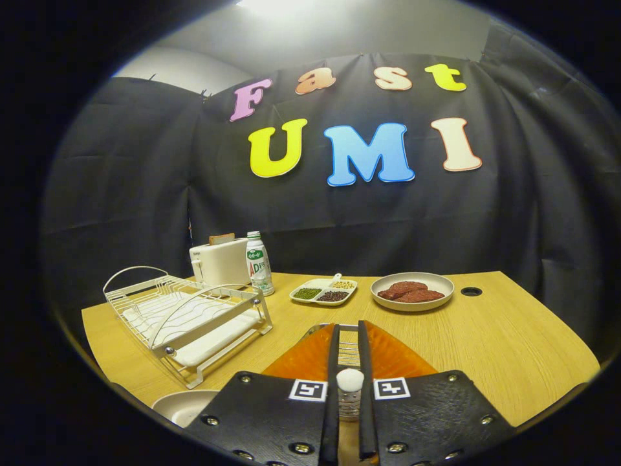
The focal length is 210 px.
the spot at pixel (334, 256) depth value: 81cm
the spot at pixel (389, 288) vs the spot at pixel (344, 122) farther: the spot at pixel (344, 122)
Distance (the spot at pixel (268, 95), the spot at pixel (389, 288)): 117cm
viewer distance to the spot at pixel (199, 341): 28cm
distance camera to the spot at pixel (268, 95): 89cm
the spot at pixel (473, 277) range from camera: 46cm
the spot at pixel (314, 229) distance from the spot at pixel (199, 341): 63cm
